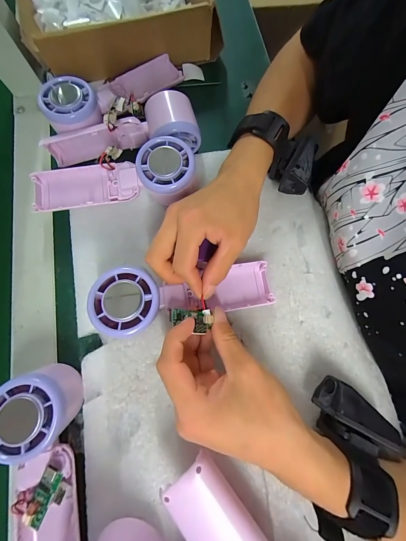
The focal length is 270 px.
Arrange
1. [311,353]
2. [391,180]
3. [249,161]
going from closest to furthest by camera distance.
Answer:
[391,180]
[249,161]
[311,353]

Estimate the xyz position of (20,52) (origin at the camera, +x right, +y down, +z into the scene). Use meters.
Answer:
(-0.195, -0.235, 0.260)

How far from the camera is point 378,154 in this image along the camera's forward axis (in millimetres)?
192

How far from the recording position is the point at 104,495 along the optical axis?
0.25 meters

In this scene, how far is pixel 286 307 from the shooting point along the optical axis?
27.8cm

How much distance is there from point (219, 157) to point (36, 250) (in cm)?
22.7

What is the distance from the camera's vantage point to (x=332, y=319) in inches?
10.67

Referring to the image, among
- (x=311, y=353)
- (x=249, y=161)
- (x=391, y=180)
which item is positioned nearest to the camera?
(x=391, y=180)

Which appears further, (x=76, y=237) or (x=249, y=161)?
(x=76, y=237)

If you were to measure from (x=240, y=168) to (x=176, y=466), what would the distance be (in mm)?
269

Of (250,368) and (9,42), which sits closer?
(250,368)

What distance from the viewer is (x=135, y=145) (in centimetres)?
29.4

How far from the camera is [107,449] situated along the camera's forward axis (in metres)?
0.26

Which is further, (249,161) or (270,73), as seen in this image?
(270,73)

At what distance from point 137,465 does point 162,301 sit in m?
0.14

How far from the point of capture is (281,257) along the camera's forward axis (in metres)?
0.28

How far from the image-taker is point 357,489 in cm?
20.1

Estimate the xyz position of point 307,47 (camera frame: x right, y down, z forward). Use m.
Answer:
(0.114, -0.242, 0.252)

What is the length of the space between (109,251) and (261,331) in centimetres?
17.5

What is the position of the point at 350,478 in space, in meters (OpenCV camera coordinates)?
(0.101, 0.138, 0.202)

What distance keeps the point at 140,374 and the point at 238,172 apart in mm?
209

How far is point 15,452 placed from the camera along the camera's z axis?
21.8 cm

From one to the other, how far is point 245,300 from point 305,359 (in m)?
0.08
